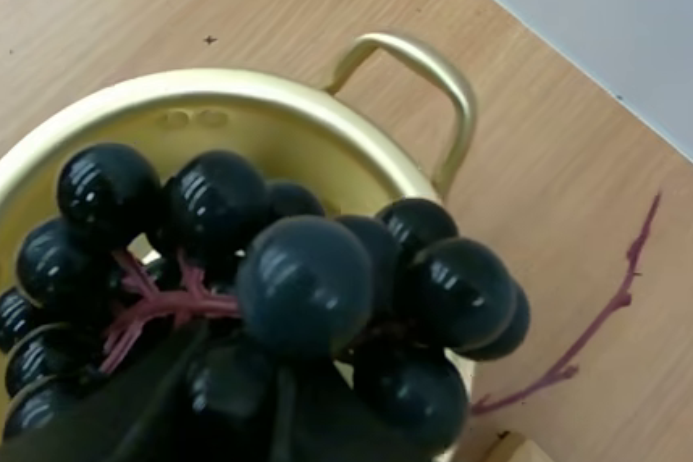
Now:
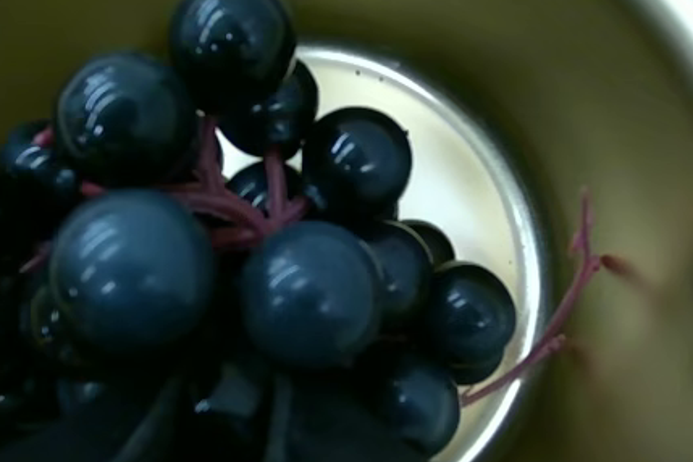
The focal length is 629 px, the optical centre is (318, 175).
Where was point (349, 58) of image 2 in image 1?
hidden
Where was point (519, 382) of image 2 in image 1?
hidden
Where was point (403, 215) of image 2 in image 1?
hidden
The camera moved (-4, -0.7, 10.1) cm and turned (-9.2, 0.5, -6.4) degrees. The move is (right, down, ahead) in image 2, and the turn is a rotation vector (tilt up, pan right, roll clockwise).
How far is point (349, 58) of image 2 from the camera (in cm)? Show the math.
In image 1: hidden, so can't triangulate
Depth: about 16.5 cm
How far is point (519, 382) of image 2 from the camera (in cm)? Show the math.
In image 1: hidden, so can't triangulate
Depth: about 15.6 cm
